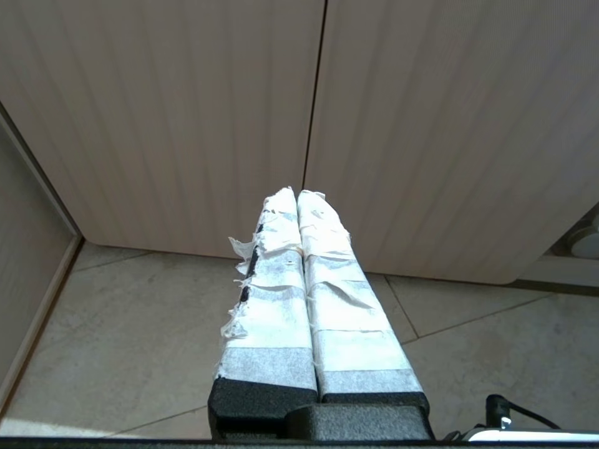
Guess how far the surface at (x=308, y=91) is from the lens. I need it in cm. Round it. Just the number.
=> 49
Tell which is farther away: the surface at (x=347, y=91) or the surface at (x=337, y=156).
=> surface at (x=337, y=156)
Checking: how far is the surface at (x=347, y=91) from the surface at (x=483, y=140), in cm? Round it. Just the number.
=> 19
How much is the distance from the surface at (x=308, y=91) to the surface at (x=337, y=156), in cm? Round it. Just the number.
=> 11
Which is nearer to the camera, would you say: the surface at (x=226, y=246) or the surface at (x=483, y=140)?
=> surface at (x=483, y=140)
